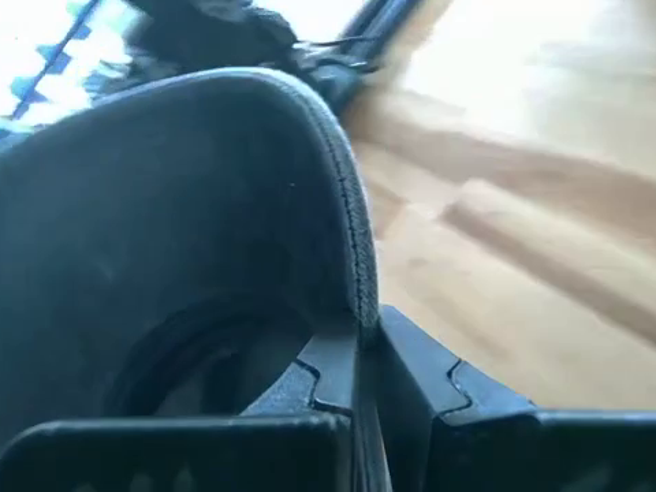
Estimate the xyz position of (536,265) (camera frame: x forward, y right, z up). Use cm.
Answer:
(29.5, 13.9, -1.3)

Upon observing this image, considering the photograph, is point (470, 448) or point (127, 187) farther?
point (127, 187)

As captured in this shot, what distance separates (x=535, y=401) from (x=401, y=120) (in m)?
0.295

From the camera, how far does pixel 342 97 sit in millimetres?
521

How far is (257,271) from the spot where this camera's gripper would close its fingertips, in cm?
7.4

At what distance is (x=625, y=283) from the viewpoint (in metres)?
0.257

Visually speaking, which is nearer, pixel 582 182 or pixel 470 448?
pixel 470 448

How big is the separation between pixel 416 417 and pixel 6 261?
6.66 inches

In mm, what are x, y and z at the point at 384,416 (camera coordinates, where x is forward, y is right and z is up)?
(84, 11, -32)

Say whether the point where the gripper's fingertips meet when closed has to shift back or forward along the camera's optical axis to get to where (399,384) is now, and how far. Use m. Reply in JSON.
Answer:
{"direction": "back", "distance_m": 0.035}

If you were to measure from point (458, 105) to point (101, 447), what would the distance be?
42.7 cm

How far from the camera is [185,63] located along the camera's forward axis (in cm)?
42.5

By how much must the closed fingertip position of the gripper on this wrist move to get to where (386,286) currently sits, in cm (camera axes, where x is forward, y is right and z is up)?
(25.9, 3.8, -1.4)

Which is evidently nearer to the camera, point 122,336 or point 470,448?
point 470,448

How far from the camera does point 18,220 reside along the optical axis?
0.546 feet

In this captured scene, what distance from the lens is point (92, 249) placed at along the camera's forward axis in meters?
0.177

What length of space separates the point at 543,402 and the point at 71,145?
0.888 feet

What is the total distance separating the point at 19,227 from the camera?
167 millimetres

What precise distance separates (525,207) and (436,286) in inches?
3.37

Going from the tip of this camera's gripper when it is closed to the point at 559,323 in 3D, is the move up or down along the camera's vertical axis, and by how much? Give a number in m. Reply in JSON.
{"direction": "down", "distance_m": 0.028}

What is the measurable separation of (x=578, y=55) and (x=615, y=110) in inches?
2.69

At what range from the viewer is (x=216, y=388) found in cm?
17.8

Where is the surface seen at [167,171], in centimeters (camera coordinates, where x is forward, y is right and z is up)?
(16.7, -6.1, 2.8)

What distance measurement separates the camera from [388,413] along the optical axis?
0.081m

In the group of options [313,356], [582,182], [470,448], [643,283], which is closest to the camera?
[470,448]

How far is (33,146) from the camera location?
16.1 centimetres

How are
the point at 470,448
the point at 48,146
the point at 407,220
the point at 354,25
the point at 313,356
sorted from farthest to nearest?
1. the point at 354,25
2. the point at 407,220
3. the point at 48,146
4. the point at 313,356
5. the point at 470,448
